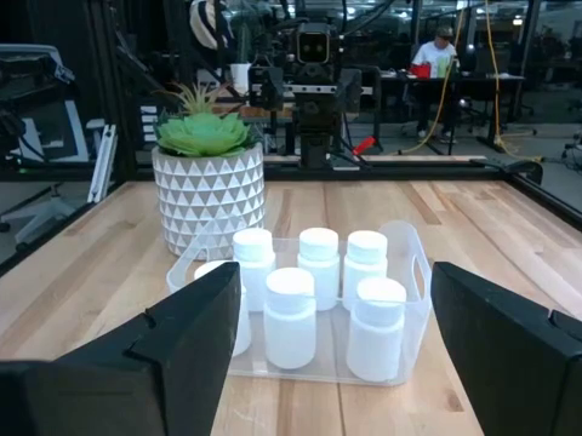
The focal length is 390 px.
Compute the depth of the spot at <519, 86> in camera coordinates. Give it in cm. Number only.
358.1
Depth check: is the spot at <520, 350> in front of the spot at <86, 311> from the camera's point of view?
Yes.
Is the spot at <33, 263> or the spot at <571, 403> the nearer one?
spot at <571, 403>
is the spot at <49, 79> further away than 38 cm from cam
Yes.
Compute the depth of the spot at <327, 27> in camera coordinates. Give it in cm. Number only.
51.1
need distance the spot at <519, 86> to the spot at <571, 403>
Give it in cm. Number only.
428.6
